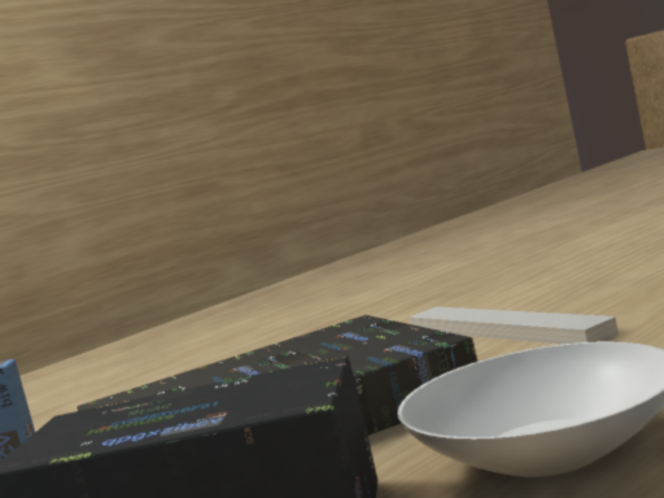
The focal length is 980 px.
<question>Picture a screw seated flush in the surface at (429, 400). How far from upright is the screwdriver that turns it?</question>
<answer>56°</answer>
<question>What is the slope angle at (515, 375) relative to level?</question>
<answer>49°</answer>
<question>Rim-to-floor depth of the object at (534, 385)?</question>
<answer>0.9 in</answer>
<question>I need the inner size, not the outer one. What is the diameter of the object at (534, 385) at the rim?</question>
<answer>4.0 in</answer>
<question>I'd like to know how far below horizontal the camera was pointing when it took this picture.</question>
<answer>7°</answer>
